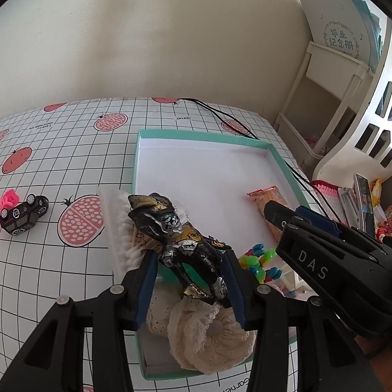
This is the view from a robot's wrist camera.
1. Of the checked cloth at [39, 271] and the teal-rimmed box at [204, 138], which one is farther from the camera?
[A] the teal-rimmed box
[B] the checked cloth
[A]
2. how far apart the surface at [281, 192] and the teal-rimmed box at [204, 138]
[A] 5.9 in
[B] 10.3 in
[A]
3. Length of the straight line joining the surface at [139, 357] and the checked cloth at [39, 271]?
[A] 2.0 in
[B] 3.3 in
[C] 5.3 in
[C]
